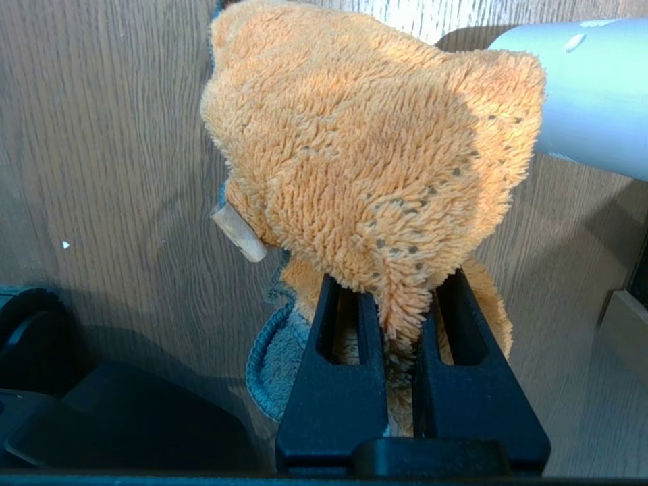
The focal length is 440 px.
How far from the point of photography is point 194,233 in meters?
0.442

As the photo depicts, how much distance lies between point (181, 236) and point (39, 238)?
0.495 ft

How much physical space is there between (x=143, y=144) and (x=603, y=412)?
54.7cm

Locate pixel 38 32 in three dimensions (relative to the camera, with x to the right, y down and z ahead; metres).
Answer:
(-0.242, -0.179, 0.384)

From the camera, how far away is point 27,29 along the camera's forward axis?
384 millimetres

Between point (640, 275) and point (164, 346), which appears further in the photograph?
point (164, 346)

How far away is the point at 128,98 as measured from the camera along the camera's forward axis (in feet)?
1.305

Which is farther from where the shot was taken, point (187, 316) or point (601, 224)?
point (187, 316)

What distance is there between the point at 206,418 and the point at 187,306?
129 millimetres

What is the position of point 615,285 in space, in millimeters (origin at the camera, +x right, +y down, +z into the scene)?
(276, 40, 390)

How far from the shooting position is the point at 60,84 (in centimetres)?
40.0

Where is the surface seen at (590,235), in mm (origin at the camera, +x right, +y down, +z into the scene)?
(241, -7, 375)

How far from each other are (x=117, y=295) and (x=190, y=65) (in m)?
0.256

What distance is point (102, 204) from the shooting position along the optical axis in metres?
0.441

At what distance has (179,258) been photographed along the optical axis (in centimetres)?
45.5

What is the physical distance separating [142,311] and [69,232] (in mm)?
109

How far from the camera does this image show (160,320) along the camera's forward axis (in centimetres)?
48.9

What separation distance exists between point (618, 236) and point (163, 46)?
432mm

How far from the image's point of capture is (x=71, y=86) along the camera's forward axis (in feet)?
1.310

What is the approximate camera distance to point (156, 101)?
0.396 metres
